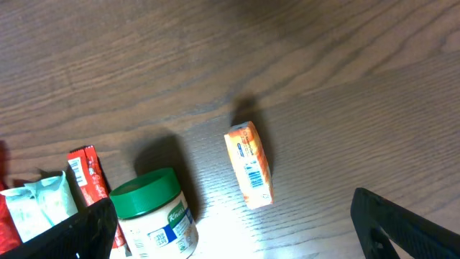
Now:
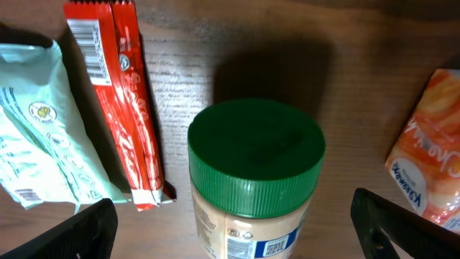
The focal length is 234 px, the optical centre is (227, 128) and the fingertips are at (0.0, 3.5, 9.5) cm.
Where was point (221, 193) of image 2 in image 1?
[125, 208]
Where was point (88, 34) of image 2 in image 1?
[76, 163]
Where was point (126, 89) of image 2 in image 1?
[93, 183]
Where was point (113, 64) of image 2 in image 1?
[86, 173]
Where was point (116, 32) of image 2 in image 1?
[86, 159]
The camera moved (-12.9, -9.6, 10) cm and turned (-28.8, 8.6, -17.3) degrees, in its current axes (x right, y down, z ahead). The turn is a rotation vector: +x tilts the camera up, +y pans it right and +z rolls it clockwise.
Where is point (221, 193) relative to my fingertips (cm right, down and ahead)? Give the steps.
Match in image 1: (125, 208)
Lens distortion: small
With the camera's turn undone = (125, 208) rotated by (28.8, -8.6, 17.3) degrees = (78, 48)
Disparity in y = 48 - 193 = -145 px
Pixels from centre = 48 - 128 = -80 px
Depth = (focal length · move down - pixels from centre · move ahead) / disparity = (234 · (-9.6) - (-80) · 10) / (-145) = (-2246.4 - (-800)) / (-145) = -1446.4 / (-145) = 10.0 cm
Right of the camera = (x - centre x) · depth / focal length = (221 - 227) · 10.0 / 234 = -0.3 cm
Down from the camera = (y - centre y) · depth / focal length = (193 - 128) · 10.0 / 234 = 2.8 cm
From the fingertips = (right, down, depth) - fingertips = (-0.3, 2.8, 10.0) - (0.0, 3.5, 9.5) = (-0.3, -0.7, 0.5) cm
Between the fingers? maybe
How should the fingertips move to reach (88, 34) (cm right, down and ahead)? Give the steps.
Match in image 1: (76, 163)
Lens distortion: small
With the camera's turn undone = (76, 163) rotated by (28.8, -8.6, 17.3) degrees = (14, -28)
Disparity in x = 14 - 88 = -74 px
Pixels from centre = 14 - 227 = -213 px
Depth = (focal length · move right - pixels from centre · move ahead) / disparity = (234 · (-12.9) - (-213) · 10) / (-74) = (-3018.6 - (-2130)) / (-74) = -888.6 / (-74) = 12.0 cm
Right of the camera = (x - centre x) · depth / focal length = (88 - 227) · 12.0 / 234 = -7.1 cm
Down from the camera = (y - centre y) · depth / focal length = (34 - 128) · 12.0 / 234 = -4.8 cm
From the fingertips = (right, down, depth) - fingertips = (-7.1, -4.8, 12.0) - (0.0, 3.5, 9.5) = (-7.1, -8.3, 2.5) cm
Between the fingers? no
